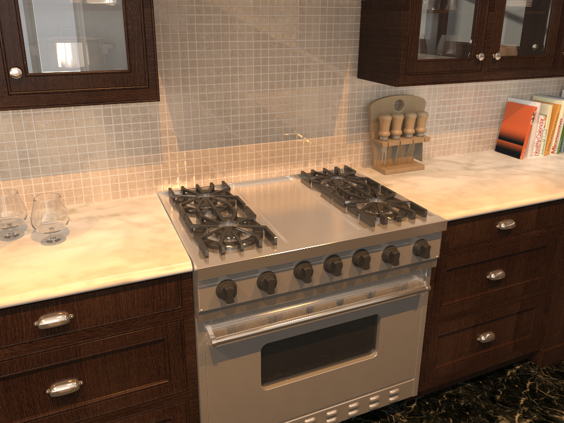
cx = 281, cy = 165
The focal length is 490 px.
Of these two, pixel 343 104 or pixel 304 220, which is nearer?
pixel 304 220

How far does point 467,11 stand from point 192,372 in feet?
5.63

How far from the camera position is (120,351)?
4.79 ft

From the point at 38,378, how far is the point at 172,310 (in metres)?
0.40

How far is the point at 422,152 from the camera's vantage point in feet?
8.13

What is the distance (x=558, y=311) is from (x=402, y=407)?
876mm

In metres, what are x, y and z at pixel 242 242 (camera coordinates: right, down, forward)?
(-0.12, 0.24, 1.50)

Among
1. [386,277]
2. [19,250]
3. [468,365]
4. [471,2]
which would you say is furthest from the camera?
[468,365]

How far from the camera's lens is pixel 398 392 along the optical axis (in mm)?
1963

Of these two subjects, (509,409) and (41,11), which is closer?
(41,11)

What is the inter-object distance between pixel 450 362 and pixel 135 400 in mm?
1314

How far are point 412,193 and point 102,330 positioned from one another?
1.27 m

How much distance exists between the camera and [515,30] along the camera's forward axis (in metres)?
2.11

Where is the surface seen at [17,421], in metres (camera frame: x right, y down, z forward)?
(-0.76, 0.73, 1.39)

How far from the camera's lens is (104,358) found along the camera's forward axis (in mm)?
1445

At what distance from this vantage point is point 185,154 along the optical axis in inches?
78.2

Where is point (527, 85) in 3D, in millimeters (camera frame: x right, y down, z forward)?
(1330, -436, 2635)

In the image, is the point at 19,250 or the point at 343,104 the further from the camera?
the point at 343,104

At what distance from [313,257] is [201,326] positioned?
0.41 meters

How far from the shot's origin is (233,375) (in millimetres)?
1618

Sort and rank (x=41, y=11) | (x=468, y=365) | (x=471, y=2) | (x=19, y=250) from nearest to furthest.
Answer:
(x=41, y=11)
(x=19, y=250)
(x=471, y=2)
(x=468, y=365)

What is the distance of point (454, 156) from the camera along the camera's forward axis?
2.54 metres

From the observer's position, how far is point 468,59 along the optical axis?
6.72ft
